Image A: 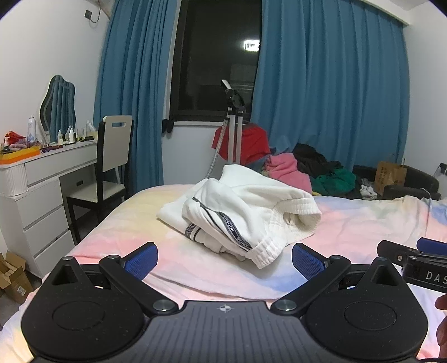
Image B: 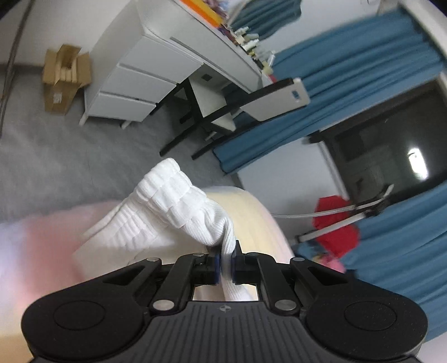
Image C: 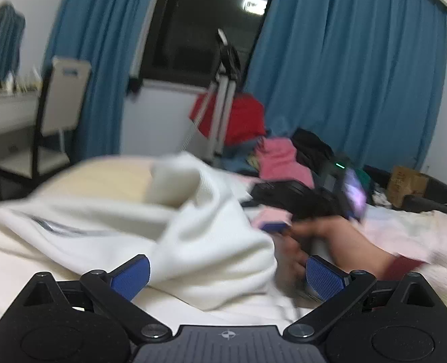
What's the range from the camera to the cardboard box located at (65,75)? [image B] ~0.66 m
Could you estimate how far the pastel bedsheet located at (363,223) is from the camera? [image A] ~0.62 m
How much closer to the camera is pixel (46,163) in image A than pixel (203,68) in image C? 0.85 m
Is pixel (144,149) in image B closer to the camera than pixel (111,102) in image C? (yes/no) Yes
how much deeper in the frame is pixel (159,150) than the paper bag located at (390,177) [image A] ~0.62 m
